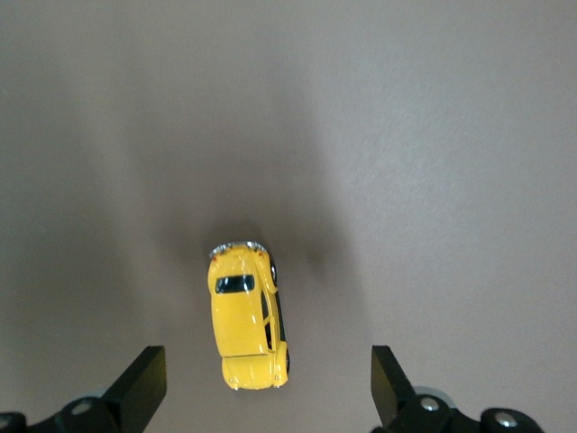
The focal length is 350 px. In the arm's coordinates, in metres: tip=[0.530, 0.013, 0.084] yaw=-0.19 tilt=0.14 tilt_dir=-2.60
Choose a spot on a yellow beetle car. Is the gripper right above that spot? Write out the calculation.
Yellow beetle car: pixel (247, 316)
Going straight down, the gripper lands at: (290, 282)
Gap right in the image: about -0.025 m
Gap up in the image: about -0.010 m
Image right, in the arm's axes = (cos(yaw), sin(yaw)) = (cos(-0.19), sin(-0.19)) = (0.982, -0.189)
Image up, in the arm's axes = (-sin(yaw), cos(yaw)) = (0.189, 0.982)
Move = gap right * image right + gap up * image up = -0.025 * (0.982, -0.189) + (-0.010) * (0.189, 0.982) = (-0.026, -0.005) m
Target = tip + move = (0.530, 0.013) + (-0.026, -0.005) = (0.504, 0.008) m
Length of the move = sqrt((-0.026)^2 + (-0.005)^2) = 0.026 m
Lined up (within 0.02 m)? 0.026 >= 0.02, so no
